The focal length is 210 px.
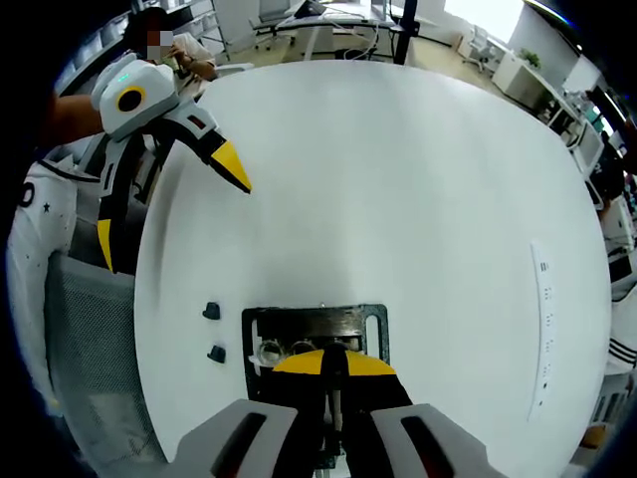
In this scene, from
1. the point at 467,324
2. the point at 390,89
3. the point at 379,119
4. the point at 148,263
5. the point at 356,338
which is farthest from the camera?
the point at 390,89

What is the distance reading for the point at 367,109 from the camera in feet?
0.884

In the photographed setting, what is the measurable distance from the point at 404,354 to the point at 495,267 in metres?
0.154

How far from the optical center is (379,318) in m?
0.183

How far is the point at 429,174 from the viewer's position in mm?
233

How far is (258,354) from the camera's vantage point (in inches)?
5.20

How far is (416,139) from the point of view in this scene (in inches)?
9.88

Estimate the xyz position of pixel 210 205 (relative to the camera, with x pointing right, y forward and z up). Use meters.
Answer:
(-0.143, 0.223, 0.056)

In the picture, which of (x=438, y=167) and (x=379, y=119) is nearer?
(x=438, y=167)

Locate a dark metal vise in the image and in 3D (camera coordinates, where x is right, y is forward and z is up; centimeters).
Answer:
[354,321], at (1.9, 14.5, -5.0)

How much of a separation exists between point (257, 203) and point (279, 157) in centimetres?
6.9

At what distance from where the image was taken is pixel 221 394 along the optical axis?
0.533 feet

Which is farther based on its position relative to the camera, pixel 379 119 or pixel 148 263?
pixel 379 119

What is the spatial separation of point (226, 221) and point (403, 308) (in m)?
0.209

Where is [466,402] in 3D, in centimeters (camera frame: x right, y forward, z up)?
(15.7, 15.4, -17.3)

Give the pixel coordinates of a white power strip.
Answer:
(544, 300)

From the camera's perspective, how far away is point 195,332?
7.14 inches

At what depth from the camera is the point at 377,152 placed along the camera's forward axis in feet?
0.793

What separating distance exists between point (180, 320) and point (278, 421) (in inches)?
8.19
